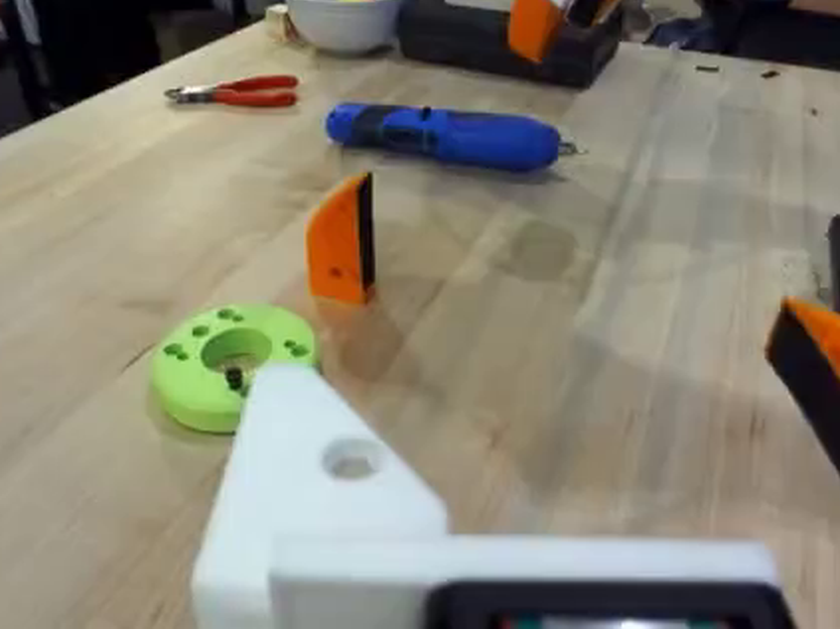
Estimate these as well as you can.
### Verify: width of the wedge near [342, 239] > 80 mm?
nope

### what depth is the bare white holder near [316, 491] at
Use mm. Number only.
118

